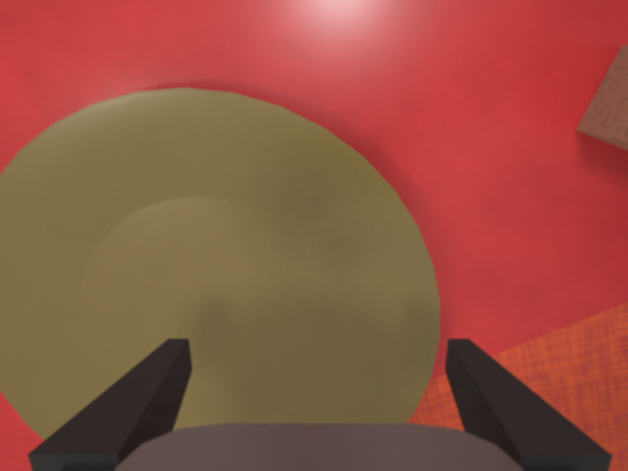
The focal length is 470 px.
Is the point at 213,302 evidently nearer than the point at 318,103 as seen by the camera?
No

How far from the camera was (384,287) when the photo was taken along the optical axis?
0.246 m

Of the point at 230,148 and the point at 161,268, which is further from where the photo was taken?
the point at 161,268

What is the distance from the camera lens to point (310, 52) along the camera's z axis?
0.220 m

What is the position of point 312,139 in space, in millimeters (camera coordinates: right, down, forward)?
(-1, -45, 218)

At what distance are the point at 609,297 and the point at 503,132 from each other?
0.374ft

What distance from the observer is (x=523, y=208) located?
0.795 feet

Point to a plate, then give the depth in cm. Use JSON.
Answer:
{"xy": [211, 265], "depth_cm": 25.3}

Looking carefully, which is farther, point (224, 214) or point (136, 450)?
point (224, 214)

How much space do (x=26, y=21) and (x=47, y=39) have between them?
0.012m

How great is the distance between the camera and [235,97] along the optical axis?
21.2 centimetres

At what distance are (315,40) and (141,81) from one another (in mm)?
86

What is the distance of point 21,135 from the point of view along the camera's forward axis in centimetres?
23.6

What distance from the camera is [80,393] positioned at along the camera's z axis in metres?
0.276

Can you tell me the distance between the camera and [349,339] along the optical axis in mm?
263

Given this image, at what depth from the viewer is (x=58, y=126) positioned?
218mm

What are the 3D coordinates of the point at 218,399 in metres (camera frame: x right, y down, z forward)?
(-0.058, 0.100, 0.282)

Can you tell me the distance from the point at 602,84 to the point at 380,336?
0.542ft
